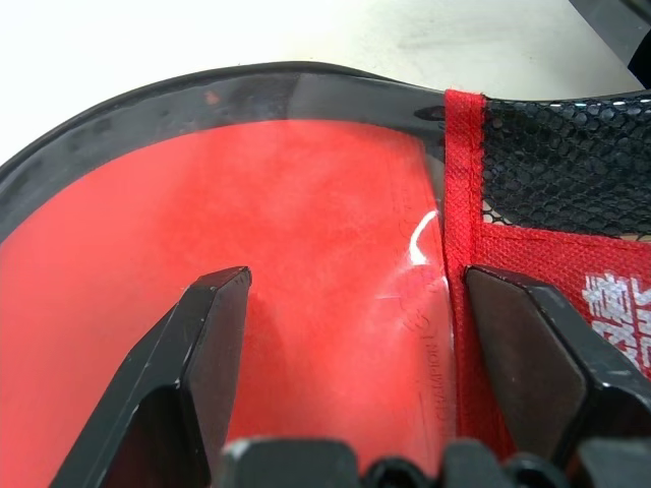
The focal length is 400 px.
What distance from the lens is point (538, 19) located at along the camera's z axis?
179 millimetres

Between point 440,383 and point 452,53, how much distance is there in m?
0.138

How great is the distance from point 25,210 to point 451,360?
14.1 centimetres

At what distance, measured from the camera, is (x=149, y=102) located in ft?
0.457

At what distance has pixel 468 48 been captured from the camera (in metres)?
0.169

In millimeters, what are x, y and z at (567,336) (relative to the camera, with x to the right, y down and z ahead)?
(40, 15, 66)

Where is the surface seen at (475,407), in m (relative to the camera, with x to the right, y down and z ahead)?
(0.034, 0.037, 0.092)

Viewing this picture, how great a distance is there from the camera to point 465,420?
0.299 feet

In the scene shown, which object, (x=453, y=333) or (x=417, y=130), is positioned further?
(x=417, y=130)

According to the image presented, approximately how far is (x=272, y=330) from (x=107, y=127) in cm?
9.5

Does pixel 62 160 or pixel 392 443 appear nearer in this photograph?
pixel 392 443

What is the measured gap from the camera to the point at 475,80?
157 mm

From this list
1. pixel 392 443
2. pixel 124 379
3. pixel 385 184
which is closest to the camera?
pixel 124 379

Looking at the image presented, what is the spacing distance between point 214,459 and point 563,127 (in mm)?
114

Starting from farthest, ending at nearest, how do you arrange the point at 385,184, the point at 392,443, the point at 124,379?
1. the point at 385,184
2. the point at 392,443
3. the point at 124,379

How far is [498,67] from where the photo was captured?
6.33 inches

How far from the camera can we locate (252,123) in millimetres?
137

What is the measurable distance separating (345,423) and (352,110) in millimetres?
97

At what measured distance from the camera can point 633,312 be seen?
0.092 metres

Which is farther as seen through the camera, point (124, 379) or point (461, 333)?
point (461, 333)

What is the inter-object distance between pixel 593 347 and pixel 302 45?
0.165 m

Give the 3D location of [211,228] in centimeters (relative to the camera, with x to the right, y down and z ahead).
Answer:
(-3.5, -0.6, 12.3)

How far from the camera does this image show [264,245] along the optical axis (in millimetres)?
119
